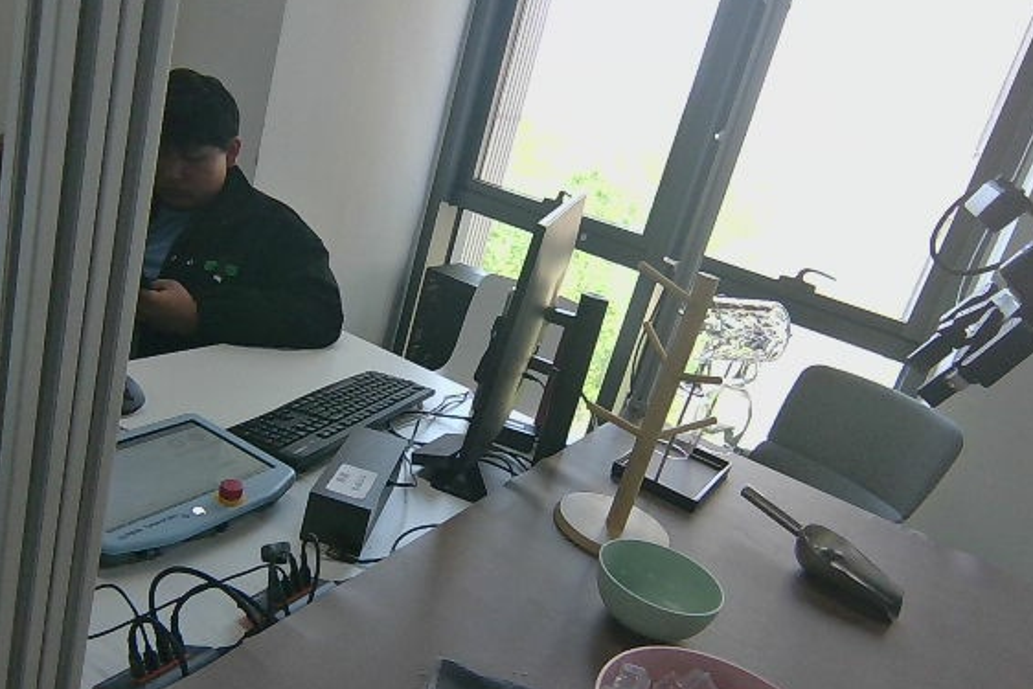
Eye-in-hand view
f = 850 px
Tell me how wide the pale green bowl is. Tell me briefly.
The real width of the pale green bowl is roughly 5.0 inches.
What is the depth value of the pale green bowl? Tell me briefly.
In this image, the depth of the pale green bowl is roughly 35.6 inches.
